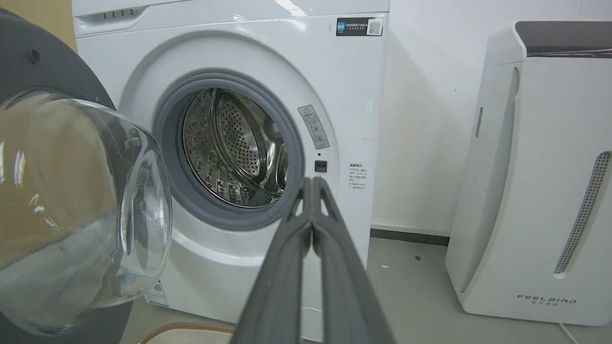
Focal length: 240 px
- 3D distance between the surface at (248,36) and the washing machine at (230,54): 4.9 cm
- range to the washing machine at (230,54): 41.9 cm
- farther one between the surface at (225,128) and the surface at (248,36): The surface at (225,128)
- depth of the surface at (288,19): 37.1 cm
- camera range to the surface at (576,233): 51.0 cm
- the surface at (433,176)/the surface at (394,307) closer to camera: The surface at (394,307)
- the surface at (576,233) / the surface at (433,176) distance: 41.7 cm
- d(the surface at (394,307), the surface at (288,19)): 78.1 cm
